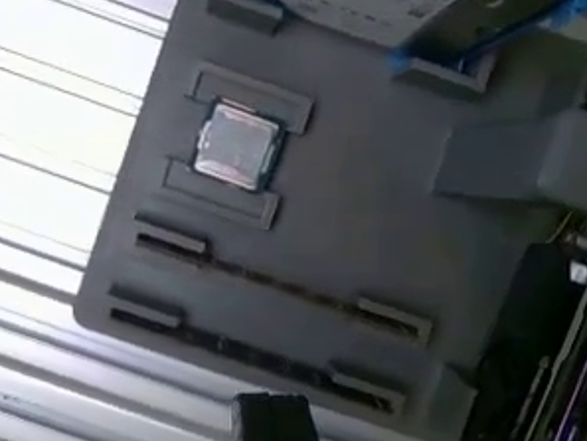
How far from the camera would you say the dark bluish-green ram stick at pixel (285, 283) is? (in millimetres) 371 mm
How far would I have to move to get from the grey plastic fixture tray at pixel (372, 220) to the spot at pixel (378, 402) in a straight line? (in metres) 0.084 m
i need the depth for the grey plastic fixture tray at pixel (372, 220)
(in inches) 14.8 in
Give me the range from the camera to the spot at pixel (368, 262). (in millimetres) 376 mm
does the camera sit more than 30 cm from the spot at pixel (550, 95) Yep
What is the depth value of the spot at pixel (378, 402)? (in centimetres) 36.8 cm
